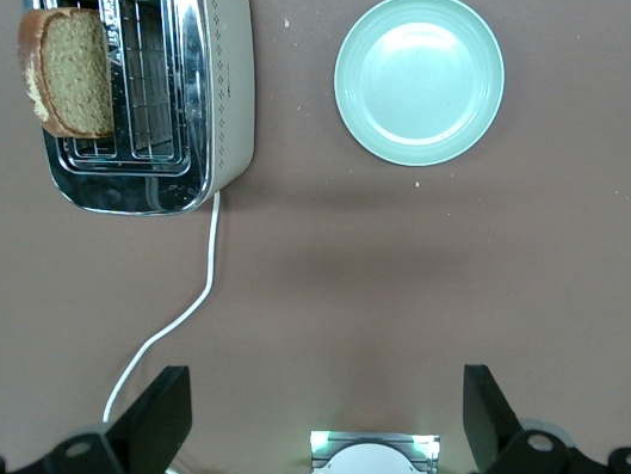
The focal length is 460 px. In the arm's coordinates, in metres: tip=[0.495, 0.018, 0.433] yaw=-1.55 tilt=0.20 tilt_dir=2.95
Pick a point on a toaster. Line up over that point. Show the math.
Toaster: at (175, 16)
Where the gripper would land: (364, 149)
Gap right in the picture ≈ -0.149 m
Gap up in the picture ≈ 0.147 m
Picture right, in the arm's axes = (cos(yaw), sin(yaw)) = (cos(-1.55), sin(-1.55)) = (0.021, -1.000)
Picture up, in the arm's axes = (-sin(yaw), cos(yaw)) = (1.000, 0.021)
Move = gap right · picture right + gap up · picture up = -0.149 · (0.021, -1.000) + 0.147 · (1.000, 0.021) = (0.144, 0.152) m
Target = tip + move = (0.495, 0.018) + (0.144, 0.152) = (0.639, 0.170) m
Distance to move = √(0.144² + 0.152²) = 0.209 m
Lined up before the move (within 0.02 m)? 0.209 ≥ 0.02, so no
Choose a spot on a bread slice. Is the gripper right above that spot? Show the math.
Bread slice: at (61, 39)
Where the gripper would land: (364, 149)
Gap right in the picture ≈ -0.232 m
Gap up in the picture ≈ 0.130 m
Picture right, in the arm's axes = (cos(yaw), sin(yaw)) = (cos(-1.55), sin(-1.55)) = (0.021, -1.000)
Picture up, in the arm's axes = (-sin(yaw), cos(yaw)) = (1.000, 0.021)
Move = gap right · picture right + gap up · picture up = -0.232 · (0.021, -1.000) + 0.130 · (1.000, 0.021) = (0.125, 0.235) m
Target = tip + move = (0.495, 0.018) + (0.125, 0.235) = (0.620, 0.253) m
Distance to move = √(0.125² + 0.235²) = 0.266 m
Lined up (within 0.02 m)? 0.266 ≥ 0.02, so no
